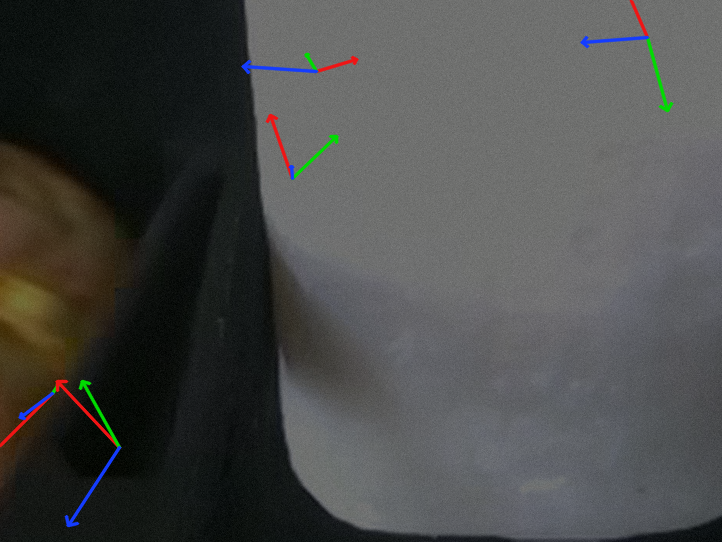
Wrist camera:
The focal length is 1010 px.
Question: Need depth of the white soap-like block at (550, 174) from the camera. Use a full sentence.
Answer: The distance between the lens and the white soap-like block at (550, 174) is 103 mm.

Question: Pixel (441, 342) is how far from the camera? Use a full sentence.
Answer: In this image, the depth of pixel (441, 342) is roughly 118 mm.

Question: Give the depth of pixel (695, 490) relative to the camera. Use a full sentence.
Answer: From where the picture was taken, pixel (695, 490) is about 129 mm away.

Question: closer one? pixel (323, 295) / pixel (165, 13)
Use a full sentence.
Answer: Of the two, pixel (323, 295) and pixel (165, 13), the one nearest the camera is pixel (323, 295).

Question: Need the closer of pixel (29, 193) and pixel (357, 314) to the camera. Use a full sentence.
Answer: Pixel (29, 193) and pixel (357, 314) differ in depth, and the closer of them is pixel (357, 314).

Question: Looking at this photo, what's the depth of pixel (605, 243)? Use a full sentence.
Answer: The range from the camera to pixel (605, 243) is 107 mm.

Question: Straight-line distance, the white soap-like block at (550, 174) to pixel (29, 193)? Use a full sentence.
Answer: The real-world distance between the white soap-like block at (550, 174) and pixel (29, 193) is approximately 135 mm.

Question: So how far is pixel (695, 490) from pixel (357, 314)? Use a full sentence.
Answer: Measured in 3D, the distance from pixel (695, 490) to pixel (357, 314) is 51 mm.

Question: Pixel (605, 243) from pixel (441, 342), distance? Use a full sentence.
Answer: As the crow flies, pixel (605, 243) to pixel (441, 342) is 23 mm.

